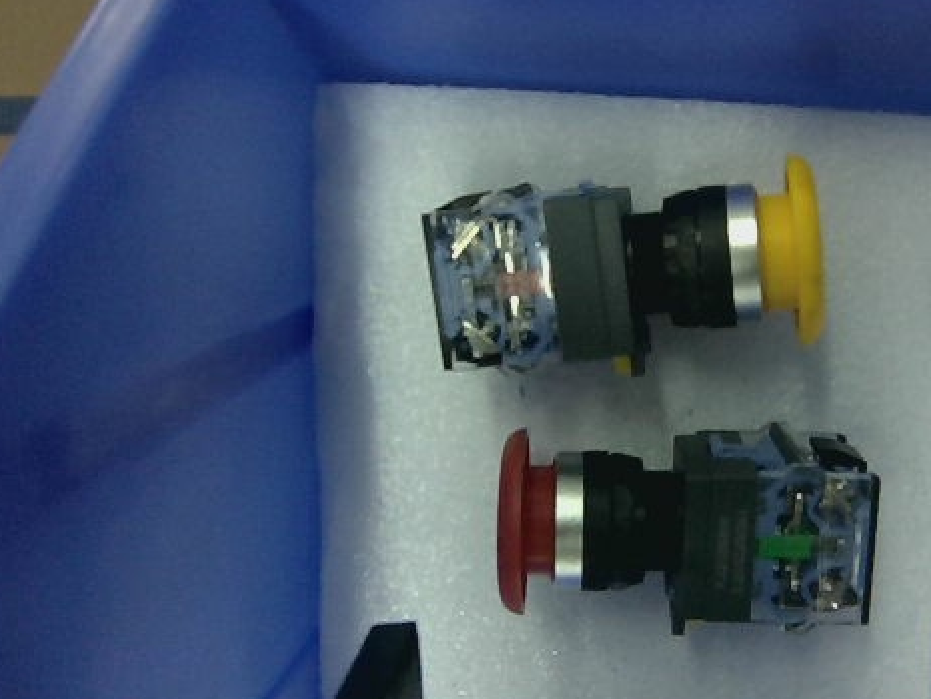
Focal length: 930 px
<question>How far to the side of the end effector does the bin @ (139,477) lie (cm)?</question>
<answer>8.9 to the left</answer>
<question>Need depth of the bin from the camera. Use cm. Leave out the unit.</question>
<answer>15.5</answer>
